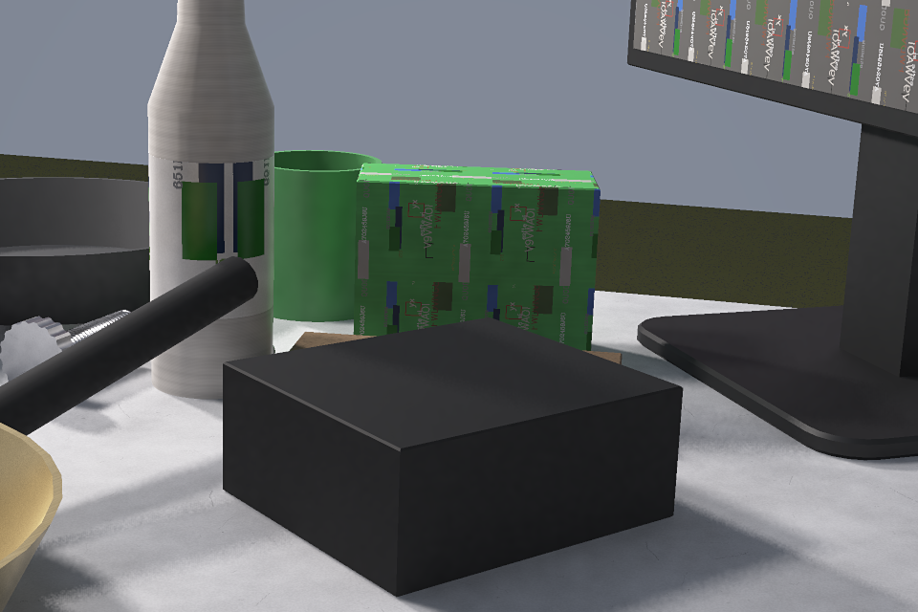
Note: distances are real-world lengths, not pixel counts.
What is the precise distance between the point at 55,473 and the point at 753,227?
450.3 centimetres

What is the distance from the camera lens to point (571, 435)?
23.17 inches

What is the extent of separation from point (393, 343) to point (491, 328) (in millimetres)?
52

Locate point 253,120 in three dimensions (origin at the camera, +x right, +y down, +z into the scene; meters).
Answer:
(-0.096, -0.087, 0.736)

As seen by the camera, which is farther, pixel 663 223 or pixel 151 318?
pixel 663 223

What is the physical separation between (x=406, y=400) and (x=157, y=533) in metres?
0.109

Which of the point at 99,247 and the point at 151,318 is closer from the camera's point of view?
the point at 151,318

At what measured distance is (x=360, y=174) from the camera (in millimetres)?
821

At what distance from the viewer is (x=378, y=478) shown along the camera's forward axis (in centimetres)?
55.2

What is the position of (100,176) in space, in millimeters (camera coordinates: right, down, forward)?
(-1215, -439, 5343)

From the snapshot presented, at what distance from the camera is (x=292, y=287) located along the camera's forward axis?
899 millimetres

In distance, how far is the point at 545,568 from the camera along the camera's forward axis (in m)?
0.582

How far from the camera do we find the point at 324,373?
62.1cm

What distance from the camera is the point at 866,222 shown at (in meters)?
0.823

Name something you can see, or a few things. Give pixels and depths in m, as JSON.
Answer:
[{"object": "mug", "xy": [316, 234], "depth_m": 0.890}]

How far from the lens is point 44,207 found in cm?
105.7

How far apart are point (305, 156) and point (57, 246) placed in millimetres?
206

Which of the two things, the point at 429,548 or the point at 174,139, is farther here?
the point at 174,139
